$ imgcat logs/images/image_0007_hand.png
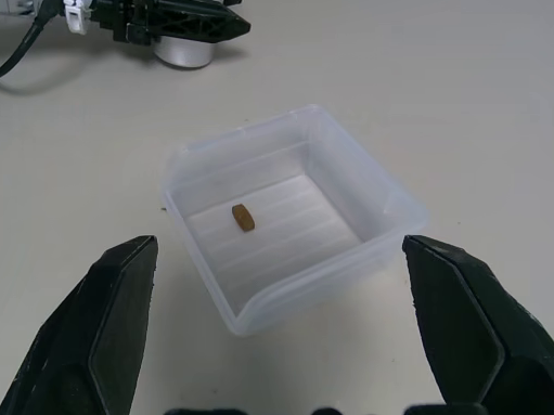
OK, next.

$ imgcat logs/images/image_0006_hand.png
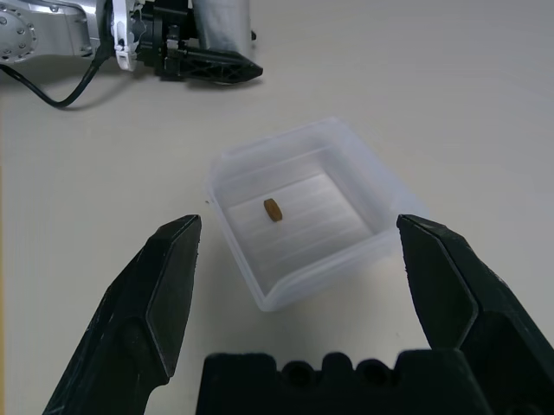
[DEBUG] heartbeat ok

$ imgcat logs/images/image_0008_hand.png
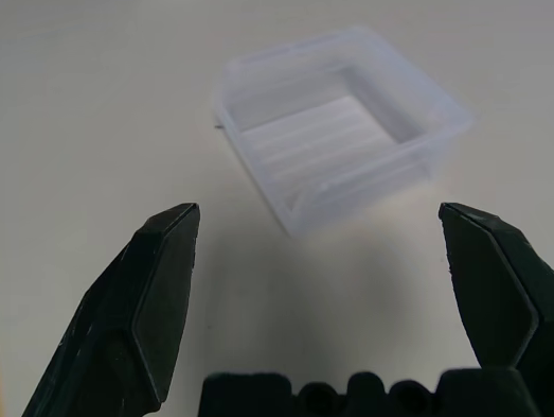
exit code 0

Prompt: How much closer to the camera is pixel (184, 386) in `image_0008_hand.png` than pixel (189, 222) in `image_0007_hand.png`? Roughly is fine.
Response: 6 centimetres.

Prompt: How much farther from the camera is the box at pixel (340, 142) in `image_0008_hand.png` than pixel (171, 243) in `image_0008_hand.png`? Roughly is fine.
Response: 13 centimetres.

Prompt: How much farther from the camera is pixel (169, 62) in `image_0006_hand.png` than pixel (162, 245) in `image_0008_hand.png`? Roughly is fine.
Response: 16 centimetres.

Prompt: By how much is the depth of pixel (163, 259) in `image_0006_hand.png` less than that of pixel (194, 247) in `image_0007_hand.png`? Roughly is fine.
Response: 10 centimetres.

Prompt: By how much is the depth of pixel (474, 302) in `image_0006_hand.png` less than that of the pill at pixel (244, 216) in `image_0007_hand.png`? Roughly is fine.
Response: 14 centimetres.

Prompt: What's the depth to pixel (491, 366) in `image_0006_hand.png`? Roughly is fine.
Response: 8 centimetres.

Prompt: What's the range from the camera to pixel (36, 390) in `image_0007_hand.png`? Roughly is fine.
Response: 7 centimetres.

